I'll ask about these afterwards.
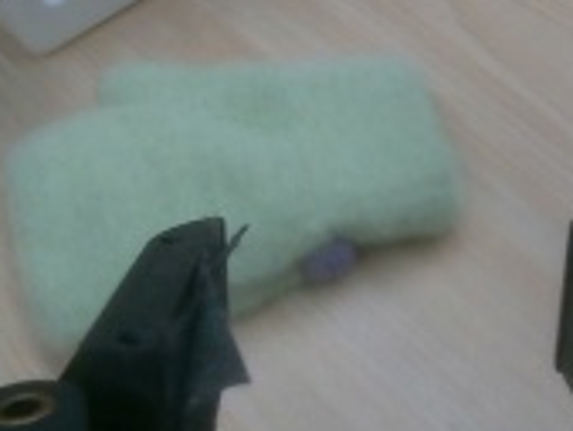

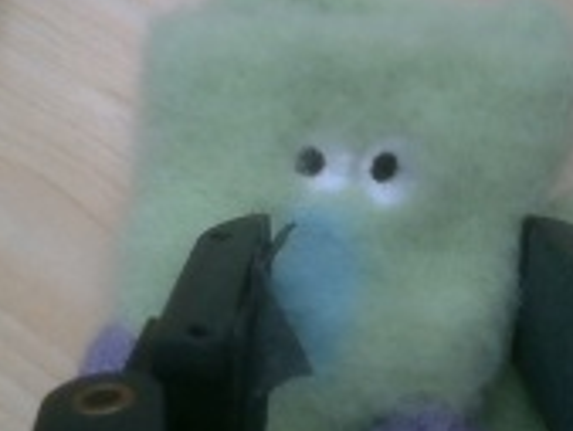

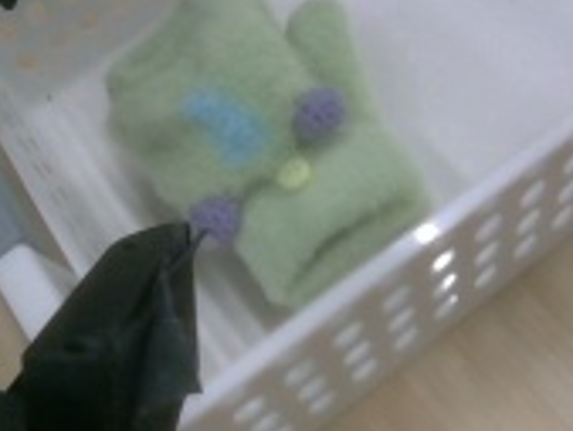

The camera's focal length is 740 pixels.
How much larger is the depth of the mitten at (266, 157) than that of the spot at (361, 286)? Roughly 7.3 cm.
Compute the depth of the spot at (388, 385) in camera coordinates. The spot at (388, 385) sits about 22.5 cm away.
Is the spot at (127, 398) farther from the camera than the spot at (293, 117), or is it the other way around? The spot at (293, 117), it's more distant.
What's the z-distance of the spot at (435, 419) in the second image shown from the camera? Maybe 10.4 cm.
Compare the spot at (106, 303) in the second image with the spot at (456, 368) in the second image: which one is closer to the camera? The spot at (456, 368) in the second image is nearer the lens.
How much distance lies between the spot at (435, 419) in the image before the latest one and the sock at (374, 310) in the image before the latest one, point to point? About 1.8 cm, straight-line.
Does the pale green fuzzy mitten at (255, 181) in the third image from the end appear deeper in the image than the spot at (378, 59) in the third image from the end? No
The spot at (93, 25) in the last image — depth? It's roughly 31.8 cm from the lens.
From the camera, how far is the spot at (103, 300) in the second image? Maybe 13.2 cm.
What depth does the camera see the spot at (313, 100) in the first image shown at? That's 20.8 cm.
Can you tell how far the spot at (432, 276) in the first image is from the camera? Its depth is about 18.6 cm.
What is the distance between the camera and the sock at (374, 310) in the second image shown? Around 10.9 cm.
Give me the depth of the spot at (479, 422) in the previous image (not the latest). 9.3 cm, roughly.
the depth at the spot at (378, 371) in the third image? I'd say 21.2 cm.
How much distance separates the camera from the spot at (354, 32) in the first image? Somewhere near 23.6 cm.
